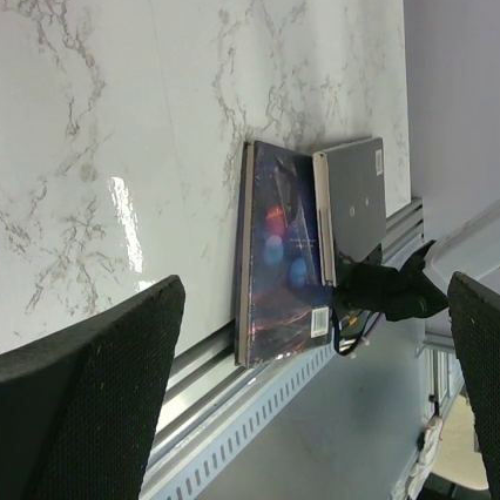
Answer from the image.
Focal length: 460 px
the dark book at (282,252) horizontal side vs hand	Left
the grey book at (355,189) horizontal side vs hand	Right
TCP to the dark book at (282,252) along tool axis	194 millimeters
